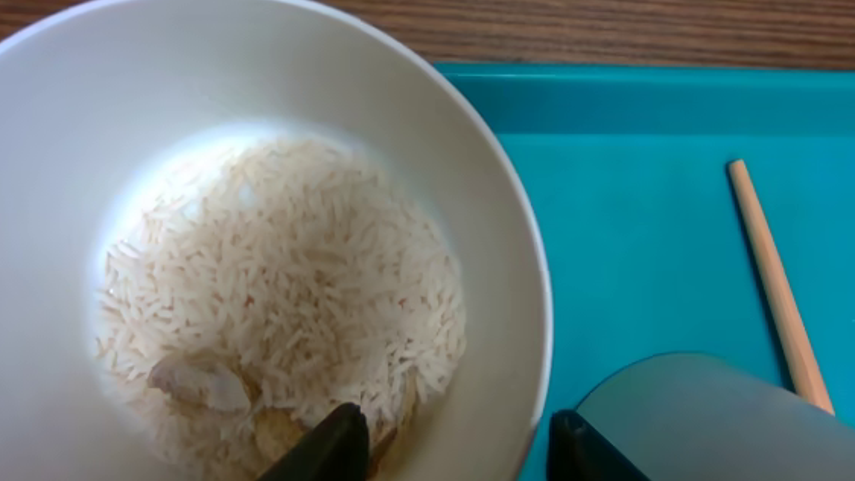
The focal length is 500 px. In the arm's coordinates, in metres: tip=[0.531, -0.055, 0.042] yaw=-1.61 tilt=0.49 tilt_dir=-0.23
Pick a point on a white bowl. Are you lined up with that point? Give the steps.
White bowl: at (162, 67)
Spot straight below the gripper: (446, 398)
Gap right in the image ~ -0.059 m
Gap up in the image ~ 0.071 m
Image right, in the arm's axes = (cos(yaw), sin(yaw)) = (cos(-1.61), sin(-1.61)) = (-0.039, -0.999)
Image up, in the arm's axes = (-sin(yaw), cos(yaw)) = (0.999, -0.039)
Move = gap right * image right + gap up * image up = -0.059 * (-0.039, -0.999) + 0.071 * (0.999, -0.039) = (0.073, 0.056) m
Goal = tip + move = (0.531, -0.055) + (0.073, 0.056) = (0.604, 0.001) m
Length of the move = sqrt(0.073**2 + 0.056**2) = 0.092 m
Lined up (within 0.02 m)? 0.092 >= 0.02, so no
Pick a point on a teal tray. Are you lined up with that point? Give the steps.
Teal tray: at (621, 137)
Spot straight below the gripper: (446, 398)
Gap right in the image ~ 0.050 m
Gap up in the image ~ 0.068 m
Image right, in the arm's axes = (cos(yaw), sin(yaw)) = (cos(-1.61), sin(-1.61)) = (-0.039, -0.999)
Image up, in the arm's axes = (-sin(yaw), cos(yaw)) = (0.999, -0.039)
Move = gap right * image right + gap up * image up = 0.050 * (-0.039, -0.999) + 0.068 * (0.999, -0.039) = (0.066, -0.053) m
Goal = tip + move = (0.531, -0.055) + (0.066, -0.053) = (0.597, -0.108) m
Length of the move = sqrt(0.066**2 + (-0.053)**2) = 0.085 m
Lined up (within 0.02 m)? 0.085 >= 0.02, so no
